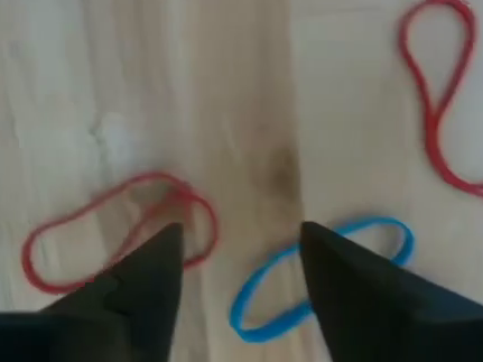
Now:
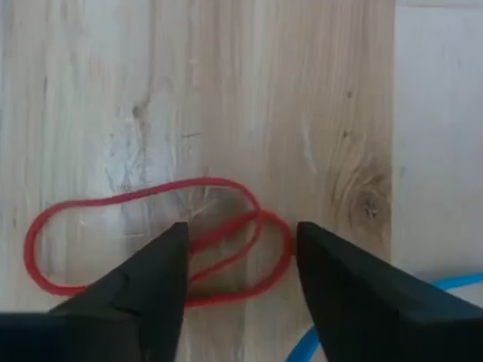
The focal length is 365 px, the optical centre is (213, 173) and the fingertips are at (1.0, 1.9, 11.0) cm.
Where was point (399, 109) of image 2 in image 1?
[299, 105]
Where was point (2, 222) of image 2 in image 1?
[3, 231]
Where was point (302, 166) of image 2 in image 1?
[228, 155]
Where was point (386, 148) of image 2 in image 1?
[292, 134]
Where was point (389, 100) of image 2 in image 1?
[290, 99]
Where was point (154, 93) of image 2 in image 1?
[104, 115]
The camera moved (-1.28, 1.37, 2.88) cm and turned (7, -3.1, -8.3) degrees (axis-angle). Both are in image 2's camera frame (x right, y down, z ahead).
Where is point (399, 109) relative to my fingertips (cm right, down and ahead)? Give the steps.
Match in image 1: (299, 105)
Lens distortion: small
Without the rotation = (299, 105) rotated by (-7, 3.1, 8.3) degrees = (325, 164)
Parallax in x = 325 - 399 = -74 px
Pixels from centre = 325 - 213 = 112 px
Depth = (focal length * move right - pixels from centre * move ahead) / parallax = (365 * (-1.28) - 112 * 2.88) / (-74) = (-467.2 - 322.56) / (-74) = -789.76 / (-74) = 10.7 cm
Right of the camera = (x - centre x) * depth / focal length = (399 - 213) * 10.7 / 365 = 5.5 cm
Down from the camera = (y - centre y) * depth / focal length = (109 - 173) * 10.7 / 365 = -1.9 cm
From the fingertips = (right, down, depth) - fingertips = (5.5, -1.9, 10.7) - (1.0, 1.9, 11.0) = (4.5, -3.8, -0.3) cm
If I closed now, would that point be between the fingertips? no
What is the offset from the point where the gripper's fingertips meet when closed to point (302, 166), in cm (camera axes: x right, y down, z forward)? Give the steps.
Match in image 1: (228, 155)
Lens distortion: small
Without the rotation = (228, 155) rotated by (-7, 3.1, 8.3) degrees = (247, 203)
Parallax in x = 247 - 302 = -55 px
Pixels from centre = 247 - 213 = 34 px
Depth = (focal length * move right - pixels from centre * move ahead) / parallax = (365 * (-1.28) - 34 * 2.88) / (-55) = (-467.2 - 97.92) / (-55) = -565.12 / (-55) = 10.3 cm
Right of the camera = (x - centre x) * depth / focal length = (302 - 213) * 10.3 / 365 = 2.5 cm
Down from the camera = (y - centre y) * depth / focal length = (166 - 173) * 10.3 / 365 = -0.2 cm
From the fingertips = (right, down, depth) - fingertips = (2.5, -0.2, 10.3) - (1.0, 1.9, 11.0) = (1.5, -2.1, -0.7) cm
If I closed now, would that point be between the fingertips? no
